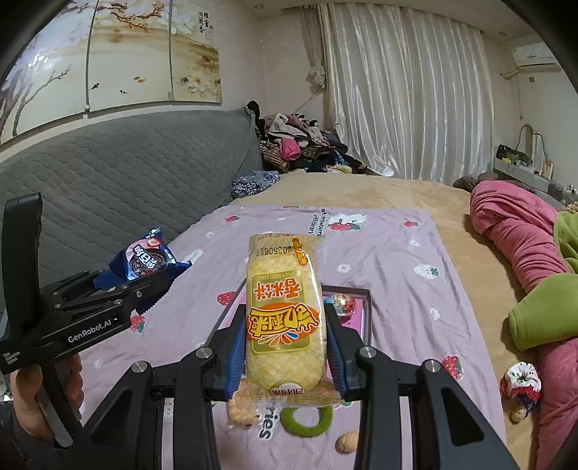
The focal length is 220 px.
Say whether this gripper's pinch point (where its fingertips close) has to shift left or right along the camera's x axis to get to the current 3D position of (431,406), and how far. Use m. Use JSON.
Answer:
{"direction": "right", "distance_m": 0.044}

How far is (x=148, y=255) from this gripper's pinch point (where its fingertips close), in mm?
145

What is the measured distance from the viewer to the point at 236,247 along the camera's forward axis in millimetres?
727

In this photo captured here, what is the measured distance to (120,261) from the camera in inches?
6.84

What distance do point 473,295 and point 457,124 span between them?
259.8 cm

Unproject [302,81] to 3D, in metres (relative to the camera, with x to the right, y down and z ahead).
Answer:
(0.186, -2.050, 2.084)

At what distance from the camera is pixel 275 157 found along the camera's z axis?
170.3 centimetres

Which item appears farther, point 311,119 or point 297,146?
point 311,119

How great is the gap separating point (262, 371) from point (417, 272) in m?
0.571

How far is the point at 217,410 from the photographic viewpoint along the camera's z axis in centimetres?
29.0

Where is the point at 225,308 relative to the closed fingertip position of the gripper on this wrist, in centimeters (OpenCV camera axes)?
(-14.2, 9.2, 35.2)

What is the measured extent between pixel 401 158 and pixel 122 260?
266.2 cm

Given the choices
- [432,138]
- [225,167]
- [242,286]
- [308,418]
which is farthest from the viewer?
[432,138]

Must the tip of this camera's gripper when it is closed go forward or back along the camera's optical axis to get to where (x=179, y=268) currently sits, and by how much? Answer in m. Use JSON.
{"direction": "forward", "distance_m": 0.056}

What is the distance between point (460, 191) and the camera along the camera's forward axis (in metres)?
1.146

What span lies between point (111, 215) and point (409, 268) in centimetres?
98.8

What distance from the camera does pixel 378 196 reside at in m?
1.079

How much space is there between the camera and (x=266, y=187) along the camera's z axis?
137.0cm

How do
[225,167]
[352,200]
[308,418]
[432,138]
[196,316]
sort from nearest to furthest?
[308,418], [196,316], [352,200], [225,167], [432,138]

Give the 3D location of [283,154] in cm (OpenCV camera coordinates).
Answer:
(-3.0, -80.2, 168.7)

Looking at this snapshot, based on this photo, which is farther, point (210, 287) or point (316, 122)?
point (316, 122)

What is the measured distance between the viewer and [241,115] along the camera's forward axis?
5.025 ft

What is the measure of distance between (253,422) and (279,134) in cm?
198.8

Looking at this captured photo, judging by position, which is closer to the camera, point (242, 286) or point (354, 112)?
point (242, 286)

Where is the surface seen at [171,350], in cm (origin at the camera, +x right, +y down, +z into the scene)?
(-24.7, 20.9, 39.6)

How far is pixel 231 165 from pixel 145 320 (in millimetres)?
1133

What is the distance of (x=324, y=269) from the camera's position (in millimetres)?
582
